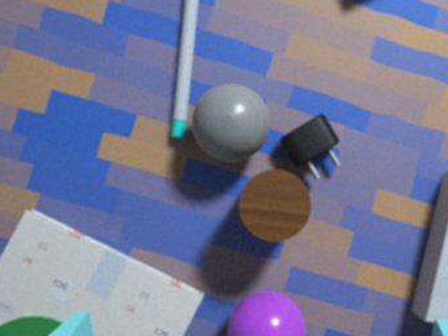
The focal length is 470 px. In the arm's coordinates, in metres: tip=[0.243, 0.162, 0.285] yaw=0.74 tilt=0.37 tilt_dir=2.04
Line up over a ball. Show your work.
Ball: at (266, 332)
Spot straight below the gripper: (251, 243)
Gap right in the picture: about 0.011 m
Gap up in the picture: about -0.053 m
Picture right, in the arm's axes = (cos(yaw), sin(yaw)) = (cos(0.74), sin(0.74)) = (0.738, 0.674)
Picture up, in the arm's axes = (-sin(yaw), cos(yaw)) = (-0.674, 0.738)
Move = gap right * picture right + gap up * picture up = 0.011 * (0.738, 0.674) + (-0.053) * (-0.674, 0.738) = (0.044, -0.032) m
Target = tip + move = (0.243, 0.162) + (0.044, -0.032) = (0.287, 0.130) m
Distance to move = sqrt(0.044^2 + (-0.032)^2) = 0.054 m
Already lined up (within 0.02 m)? 0.054 >= 0.02, so no
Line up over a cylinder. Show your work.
Cylinder: at (274, 206)
Spot straight below the gripper: (251, 243)
Gap right in the picture: about 0.013 m
Gap up in the picture: about 0.032 m
Picture right, in the arm's axes = (cos(yaw), sin(yaw)) = (cos(0.74), sin(0.74)) = (0.738, 0.674)
Picture up, in the arm's axes = (-sin(yaw), cos(yaw)) = (-0.674, 0.738)
Move = gap right * picture right + gap up * picture up = 0.013 * (0.738, 0.674) + 0.032 * (-0.674, 0.738) = (-0.012, 0.032) m
Target = tip + move = (0.243, 0.162) + (-0.012, 0.032) = (0.231, 0.194) m
Distance to move = sqrt((-0.012)^2 + 0.032^2) = 0.034 m
Already lined up (within 0.02 m)? 0.034 >= 0.02, so no
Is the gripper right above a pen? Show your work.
Pen: at (186, 54)
Spot straight below the gripper: (251, 243)
Gap right in the picture: about -0.053 m
Gap up in the picture: about 0.145 m
Picture right, in the arm's axes = (cos(yaw), sin(yaw)) = (cos(0.74), sin(0.74)) = (0.738, 0.674)
Picture up, in the arm's axes = (-sin(yaw), cos(yaw)) = (-0.674, 0.738)
Move = gap right * picture right + gap up * picture up = -0.053 * (0.738, 0.674) + 0.145 * (-0.674, 0.738) = (-0.137, 0.071) m
Target = tip + move = (0.243, 0.162) + (-0.137, 0.071) = (0.106, 0.233) m
Distance to move = sqrt((-0.137)^2 + 0.071^2) = 0.154 m
Lined up (within 0.02 m)? 0.154 >= 0.02, so no
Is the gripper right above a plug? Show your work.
Plug: at (311, 142)
Spot straight below the gripper: (251, 243)
Gap right in the picture: about 0.042 m
Gap up in the picture: about 0.079 m
Picture right, in the arm's axes = (cos(yaw), sin(yaw)) = (cos(0.74), sin(0.74)) = (0.738, 0.674)
Picture up, in the arm's axes = (-sin(yaw), cos(yaw)) = (-0.674, 0.738)
Move = gap right * picture right + gap up * picture up = 0.042 * (0.738, 0.674) + 0.079 * (-0.674, 0.738) = (-0.022, 0.087) m
Target = tip + move = (0.243, 0.162) + (-0.022, 0.087) = (0.221, 0.249) m
Distance to move = sqrt((-0.022)^2 + 0.087^2) = 0.090 m
Lined up (within 0.02 m)? 0.090 >= 0.02, so no
